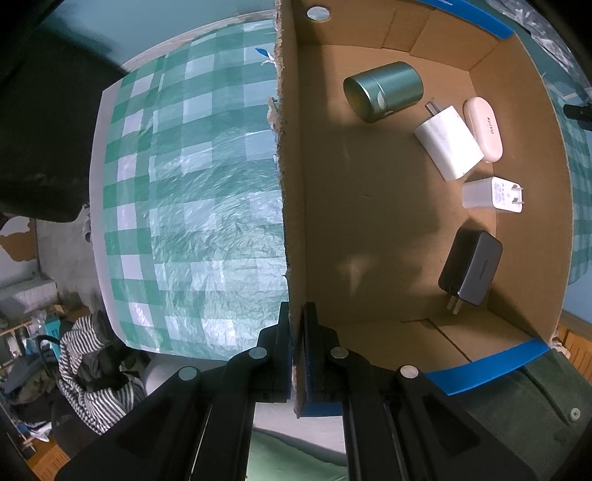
distance from camera to the spot at pixel (331,62)? Reply in plain English.
Answer: It's about 7 in away.
Distance of the spot at pixel (118,269) from the lens? Reply in plain English.
Answer: Roughly 9 in from the viewpoint.
Does this frame include the black charger?
Answer: Yes
